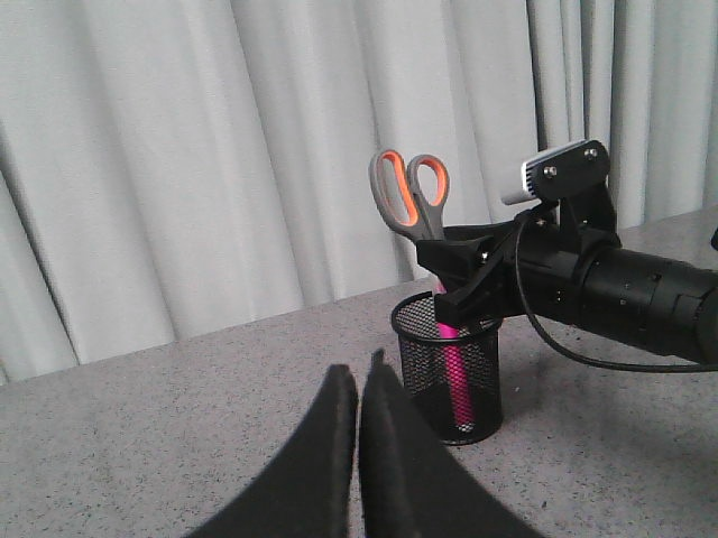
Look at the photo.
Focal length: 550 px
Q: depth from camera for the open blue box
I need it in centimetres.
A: Can't see any open blue box
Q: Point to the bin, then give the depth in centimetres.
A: (449, 364), 41.5cm
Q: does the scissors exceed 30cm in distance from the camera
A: Yes
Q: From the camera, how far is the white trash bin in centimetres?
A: Can't see any white trash bin
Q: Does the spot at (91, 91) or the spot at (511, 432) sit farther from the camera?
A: spot at (91, 91)
